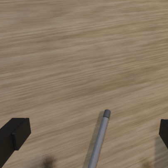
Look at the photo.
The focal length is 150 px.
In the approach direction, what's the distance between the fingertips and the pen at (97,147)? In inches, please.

1.8 in.

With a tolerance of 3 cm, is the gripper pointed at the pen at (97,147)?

Nope.

